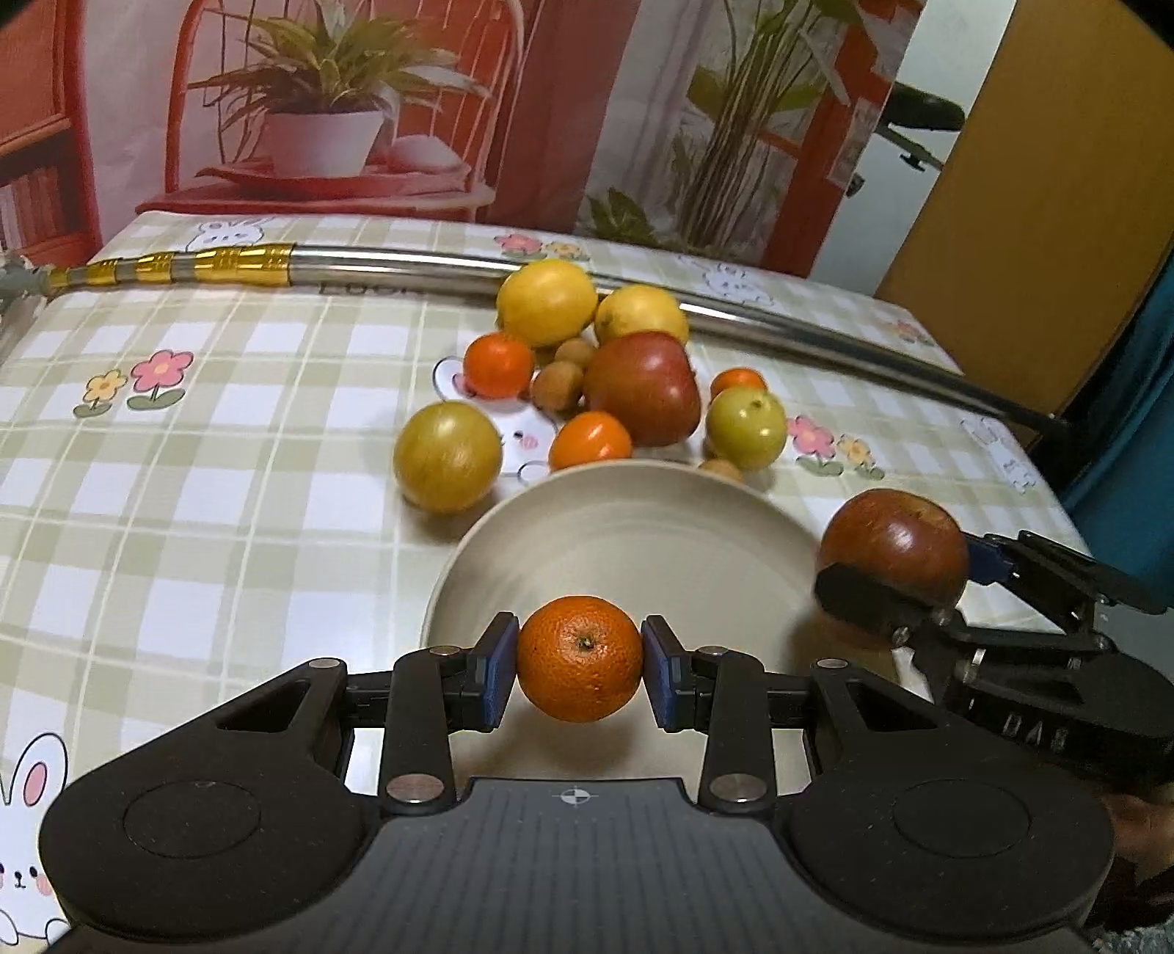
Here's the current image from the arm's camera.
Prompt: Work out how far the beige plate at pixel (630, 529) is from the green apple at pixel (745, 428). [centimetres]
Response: 8.7 cm

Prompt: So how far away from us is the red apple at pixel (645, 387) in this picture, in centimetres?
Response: 25.9 cm

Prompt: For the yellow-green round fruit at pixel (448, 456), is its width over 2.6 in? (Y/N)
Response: N

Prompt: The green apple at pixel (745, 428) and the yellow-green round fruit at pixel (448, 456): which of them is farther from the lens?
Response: the green apple

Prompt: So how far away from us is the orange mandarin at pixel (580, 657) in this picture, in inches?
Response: 5.3 in

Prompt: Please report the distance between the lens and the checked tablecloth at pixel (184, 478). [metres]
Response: 0.212 m

